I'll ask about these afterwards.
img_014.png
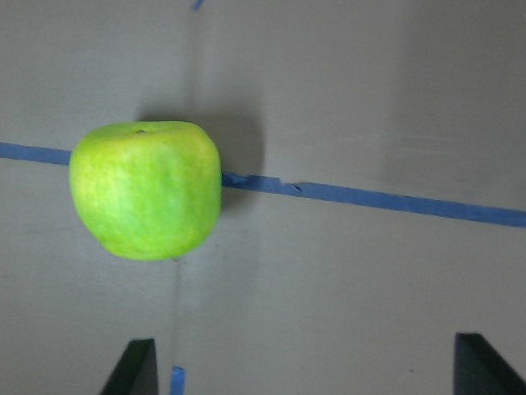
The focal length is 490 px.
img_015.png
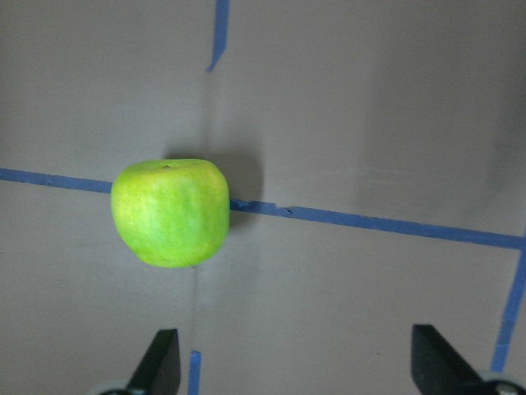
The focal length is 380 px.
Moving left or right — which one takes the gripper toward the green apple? left
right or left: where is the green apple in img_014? left
